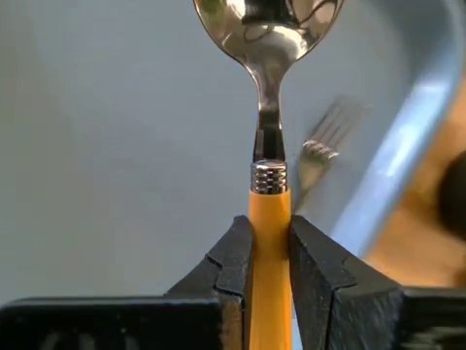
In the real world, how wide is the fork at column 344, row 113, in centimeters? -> 2.3 centimeters
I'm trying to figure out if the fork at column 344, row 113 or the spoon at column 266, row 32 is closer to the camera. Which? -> The spoon
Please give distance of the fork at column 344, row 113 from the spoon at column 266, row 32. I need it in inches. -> 6.0 inches
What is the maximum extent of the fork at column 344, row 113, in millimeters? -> 69 millimeters
